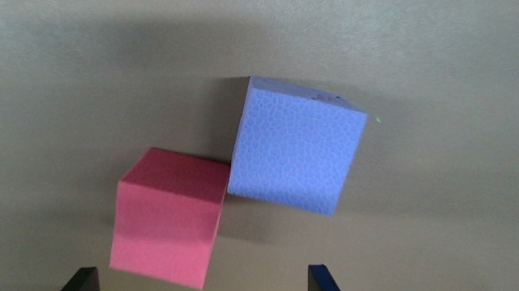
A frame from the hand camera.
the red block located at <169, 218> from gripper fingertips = 2 inches.
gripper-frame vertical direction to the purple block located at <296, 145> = Up.
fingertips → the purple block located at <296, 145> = 3 inches.
